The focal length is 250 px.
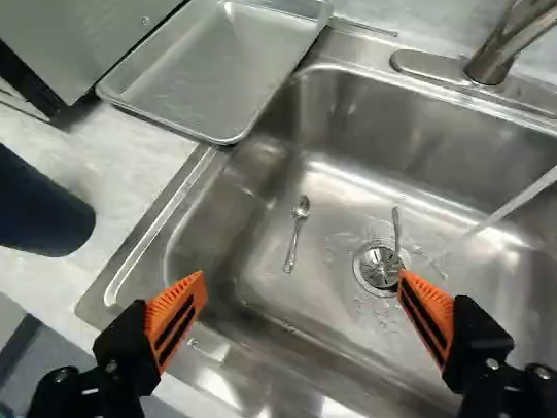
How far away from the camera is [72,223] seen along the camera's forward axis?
268 mm

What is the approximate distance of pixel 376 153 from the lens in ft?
1.499

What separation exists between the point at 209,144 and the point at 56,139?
0.216m

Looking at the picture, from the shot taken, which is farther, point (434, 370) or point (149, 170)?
point (434, 370)

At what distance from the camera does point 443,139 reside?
373 millimetres

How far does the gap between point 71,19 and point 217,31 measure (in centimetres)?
21.2

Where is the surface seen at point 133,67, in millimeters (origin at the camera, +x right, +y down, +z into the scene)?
(-211, -207, 384)

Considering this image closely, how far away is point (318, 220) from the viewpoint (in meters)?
0.490

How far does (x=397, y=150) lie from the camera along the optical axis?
1.405ft

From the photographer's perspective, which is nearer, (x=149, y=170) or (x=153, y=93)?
(x=149, y=170)

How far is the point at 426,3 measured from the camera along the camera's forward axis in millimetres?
358

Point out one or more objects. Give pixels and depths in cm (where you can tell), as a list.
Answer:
- dark cup (23,201): 21.8 cm
- spoon (297,234): 48.2 cm
- drain (379,269): 44.5 cm
- counter (105,160): 33.5 cm
- metal tray (218,66): 39.8 cm
- sink (332,375)

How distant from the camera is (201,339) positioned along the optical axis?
0.234 meters

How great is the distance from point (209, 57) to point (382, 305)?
1.679ft

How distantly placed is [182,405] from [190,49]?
483 millimetres

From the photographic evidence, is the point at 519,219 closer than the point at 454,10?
No

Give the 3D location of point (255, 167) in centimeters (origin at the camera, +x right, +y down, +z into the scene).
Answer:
(-3.3, -6.3, 38.1)

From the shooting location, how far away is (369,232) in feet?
1.550
